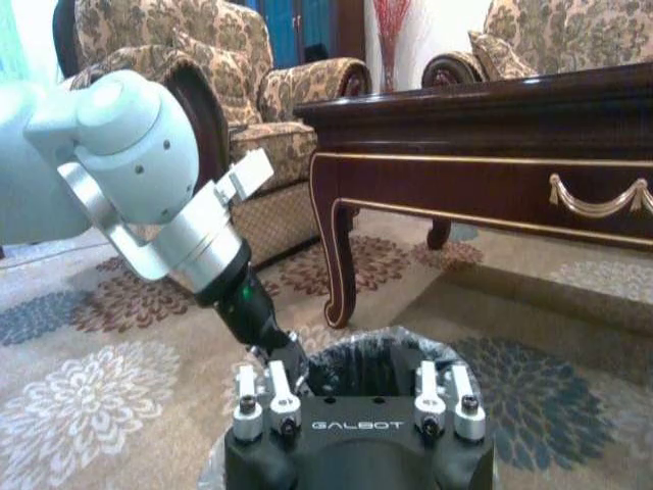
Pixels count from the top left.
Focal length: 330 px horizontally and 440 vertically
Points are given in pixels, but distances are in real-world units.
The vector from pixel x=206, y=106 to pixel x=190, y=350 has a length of 59 cm.
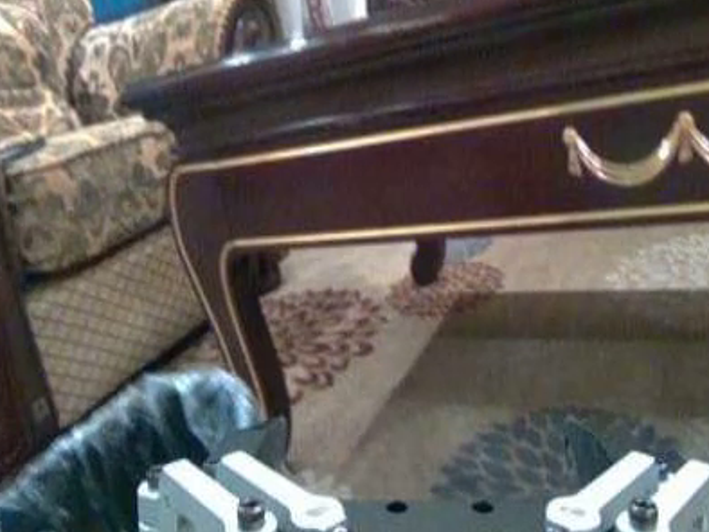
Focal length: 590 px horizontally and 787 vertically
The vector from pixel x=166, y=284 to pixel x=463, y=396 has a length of 76 cm.
